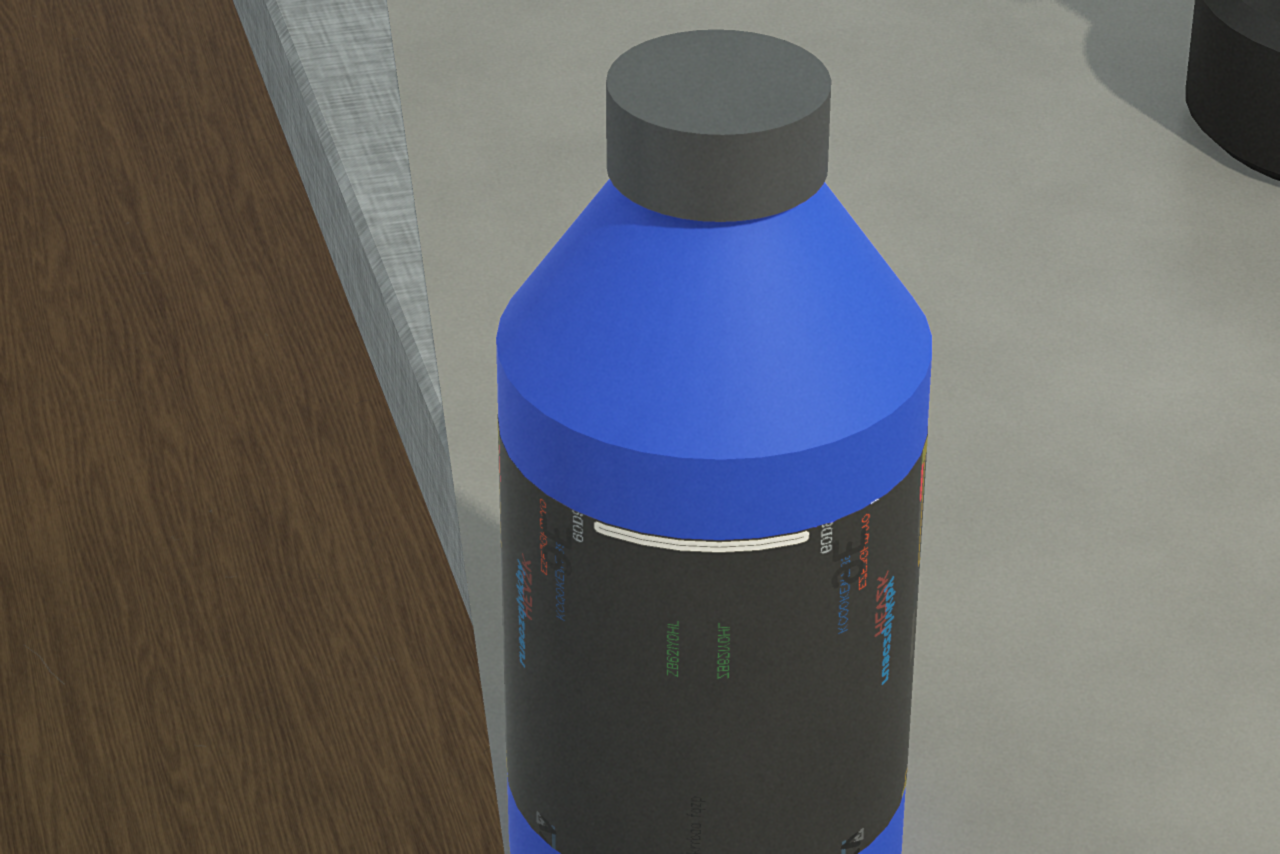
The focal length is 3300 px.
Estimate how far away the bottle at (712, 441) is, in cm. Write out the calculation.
True size ≈ 6.0 cm
Opposite edges: (498, 441), (927, 441)
Size in pixels = 927 - 498 = 429 px
Depth = focal length × true size / size in pixels = 3300 × 6.0 / 429 = 46.2 cm
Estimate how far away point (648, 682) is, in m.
0.46
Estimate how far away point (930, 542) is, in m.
0.58
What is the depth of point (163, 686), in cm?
203.8
